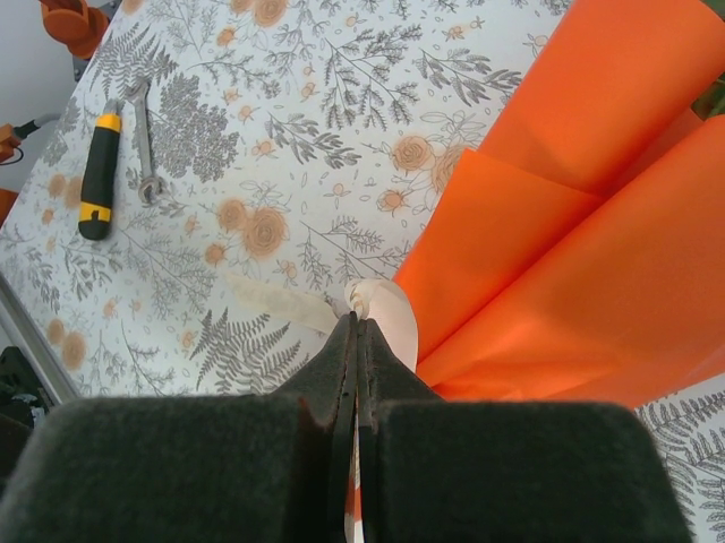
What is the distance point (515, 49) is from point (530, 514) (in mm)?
346

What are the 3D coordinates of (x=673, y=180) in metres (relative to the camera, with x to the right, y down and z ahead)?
(0.120, -0.035, 0.171)

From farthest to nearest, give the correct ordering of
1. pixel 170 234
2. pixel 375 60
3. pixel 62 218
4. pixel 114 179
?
pixel 62 218 > pixel 114 179 > pixel 170 234 > pixel 375 60

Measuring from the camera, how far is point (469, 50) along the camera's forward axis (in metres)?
0.328

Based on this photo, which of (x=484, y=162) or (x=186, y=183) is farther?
(x=186, y=183)

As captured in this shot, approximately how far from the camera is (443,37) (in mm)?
338

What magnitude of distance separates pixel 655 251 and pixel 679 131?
0.065 metres

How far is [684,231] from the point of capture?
169mm

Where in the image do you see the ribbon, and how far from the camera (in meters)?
[387,310], 0.174 meters

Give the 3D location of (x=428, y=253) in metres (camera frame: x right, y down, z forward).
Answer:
(0.031, -0.008, 0.218)

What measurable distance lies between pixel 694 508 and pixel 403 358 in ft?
0.616

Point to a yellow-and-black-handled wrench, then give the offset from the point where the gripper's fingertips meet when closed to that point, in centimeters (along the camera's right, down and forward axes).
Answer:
[96,170], offset (-28.6, -12.6, 32.5)

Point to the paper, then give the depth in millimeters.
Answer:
(589,204), 196 millimeters

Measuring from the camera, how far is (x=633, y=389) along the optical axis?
21.0cm

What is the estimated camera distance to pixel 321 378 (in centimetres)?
9.1

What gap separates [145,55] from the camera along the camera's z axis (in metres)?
0.494

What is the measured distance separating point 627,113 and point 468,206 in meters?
0.077

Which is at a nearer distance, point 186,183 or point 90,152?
point 186,183

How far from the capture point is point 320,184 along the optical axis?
0.367 meters

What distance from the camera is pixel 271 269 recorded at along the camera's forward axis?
37.5cm
